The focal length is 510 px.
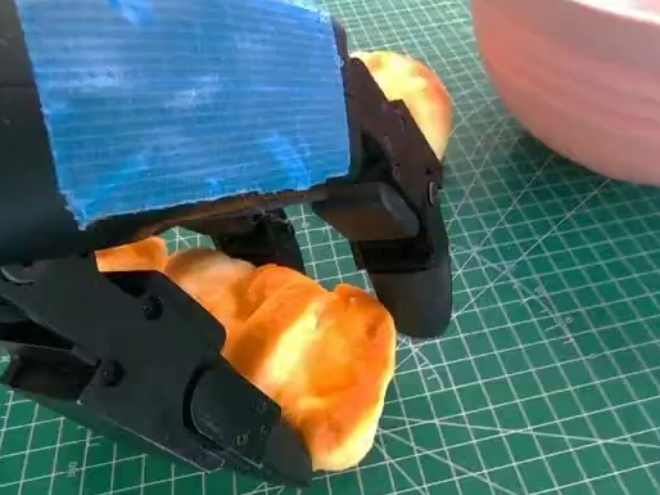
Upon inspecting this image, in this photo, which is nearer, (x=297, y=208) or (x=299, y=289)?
(x=299, y=289)

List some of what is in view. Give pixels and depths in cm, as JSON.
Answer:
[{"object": "flatter golden bread", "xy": [294, 338], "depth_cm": 12.9}, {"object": "round bun", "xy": [411, 80], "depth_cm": 21.8}]

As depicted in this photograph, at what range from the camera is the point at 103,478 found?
15.8 centimetres

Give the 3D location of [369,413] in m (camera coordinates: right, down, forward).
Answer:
(0.010, 0.042, 0.125)

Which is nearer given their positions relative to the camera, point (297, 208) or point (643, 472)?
point (643, 472)

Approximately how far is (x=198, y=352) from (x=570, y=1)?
149 mm

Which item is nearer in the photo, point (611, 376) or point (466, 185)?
point (611, 376)

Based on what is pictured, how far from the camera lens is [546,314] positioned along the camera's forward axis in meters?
0.185

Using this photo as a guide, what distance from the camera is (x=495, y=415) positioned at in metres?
0.161

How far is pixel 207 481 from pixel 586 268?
161mm

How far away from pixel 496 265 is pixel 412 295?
0.273 ft

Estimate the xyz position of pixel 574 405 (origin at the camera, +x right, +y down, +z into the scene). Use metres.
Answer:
(0.081, 0.052, 0.161)

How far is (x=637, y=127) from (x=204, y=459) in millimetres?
167

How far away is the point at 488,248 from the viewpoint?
0.686 feet

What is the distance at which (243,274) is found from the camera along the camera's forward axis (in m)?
0.141

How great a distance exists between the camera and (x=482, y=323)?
7.29 inches

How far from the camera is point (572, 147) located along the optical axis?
0.197 m

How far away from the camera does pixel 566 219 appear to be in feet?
0.712
